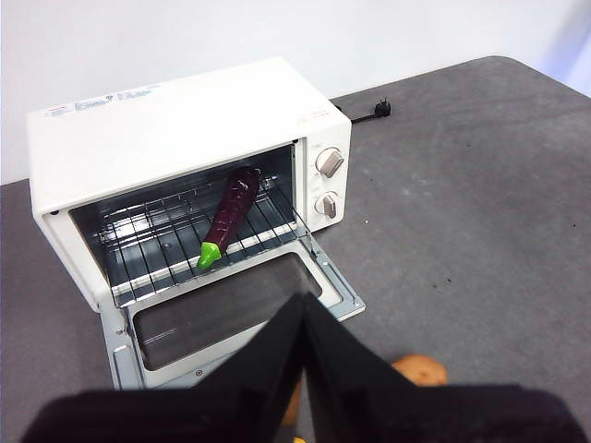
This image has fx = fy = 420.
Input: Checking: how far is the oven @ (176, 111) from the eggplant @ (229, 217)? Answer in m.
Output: They're about 0.150 meters apart.
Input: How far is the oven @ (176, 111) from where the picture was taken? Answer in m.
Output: The depth is 0.530 meters.
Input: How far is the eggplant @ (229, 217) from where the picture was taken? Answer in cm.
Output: I'd say 52.8 centimeters.
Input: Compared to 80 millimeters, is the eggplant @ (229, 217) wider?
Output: No
